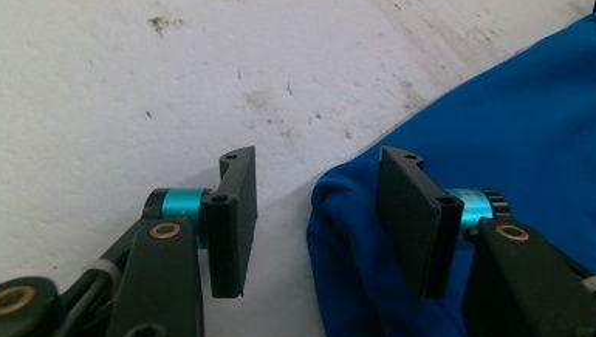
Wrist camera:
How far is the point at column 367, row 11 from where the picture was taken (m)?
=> ~0.182 meters
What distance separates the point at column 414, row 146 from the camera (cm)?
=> ~13.9 centimeters
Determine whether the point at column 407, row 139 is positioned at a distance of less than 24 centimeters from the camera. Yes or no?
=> Yes
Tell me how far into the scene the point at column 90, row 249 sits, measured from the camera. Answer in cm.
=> ~9.0 centimeters
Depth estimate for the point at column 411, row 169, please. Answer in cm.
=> ~9.1 centimeters
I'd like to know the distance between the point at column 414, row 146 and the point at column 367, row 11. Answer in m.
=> ~0.088 meters
